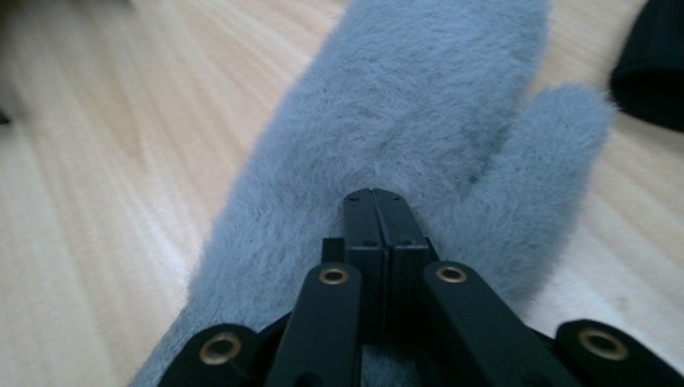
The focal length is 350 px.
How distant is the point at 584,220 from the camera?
0.112 m

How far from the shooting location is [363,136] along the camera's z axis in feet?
0.402

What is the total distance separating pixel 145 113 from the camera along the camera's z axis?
16.0 cm

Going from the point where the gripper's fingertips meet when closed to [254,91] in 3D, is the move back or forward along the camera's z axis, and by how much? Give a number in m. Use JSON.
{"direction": "forward", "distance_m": 0.046}

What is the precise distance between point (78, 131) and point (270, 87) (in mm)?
91

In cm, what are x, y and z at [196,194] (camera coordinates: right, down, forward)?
(-5.8, 0.0, 13.9)

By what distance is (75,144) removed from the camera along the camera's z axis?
6.18 inches

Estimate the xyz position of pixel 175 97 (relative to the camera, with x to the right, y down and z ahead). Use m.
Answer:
(-0.077, -0.044, 0.162)

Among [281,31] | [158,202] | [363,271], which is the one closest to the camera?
[363,271]

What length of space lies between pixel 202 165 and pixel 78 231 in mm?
54

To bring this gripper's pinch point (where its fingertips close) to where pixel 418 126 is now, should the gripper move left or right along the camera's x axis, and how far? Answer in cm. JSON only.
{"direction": "right", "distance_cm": 1.8}

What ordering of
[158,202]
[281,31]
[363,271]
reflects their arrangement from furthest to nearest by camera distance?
[281,31], [158,202], [363,271]

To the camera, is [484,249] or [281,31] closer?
[484,249]

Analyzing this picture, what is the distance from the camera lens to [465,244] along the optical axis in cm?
9.6

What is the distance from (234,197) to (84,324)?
6.9 cm

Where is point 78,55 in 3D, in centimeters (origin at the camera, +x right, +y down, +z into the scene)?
(-13.9, -7.3, 18.4)

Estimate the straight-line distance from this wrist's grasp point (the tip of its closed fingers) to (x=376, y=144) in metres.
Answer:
0.025

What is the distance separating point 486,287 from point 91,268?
137 millimetres

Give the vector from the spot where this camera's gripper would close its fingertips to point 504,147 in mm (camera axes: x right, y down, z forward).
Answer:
(44, -21, 1)

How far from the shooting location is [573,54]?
14.8cm

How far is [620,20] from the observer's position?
0.154 m

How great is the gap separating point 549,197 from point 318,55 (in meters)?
0.112

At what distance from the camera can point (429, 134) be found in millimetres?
119

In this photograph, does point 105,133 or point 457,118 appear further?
point 105,133

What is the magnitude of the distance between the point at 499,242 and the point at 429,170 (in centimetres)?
3.1

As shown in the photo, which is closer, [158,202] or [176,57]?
[158,202]

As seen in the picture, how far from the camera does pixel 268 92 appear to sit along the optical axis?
157mm
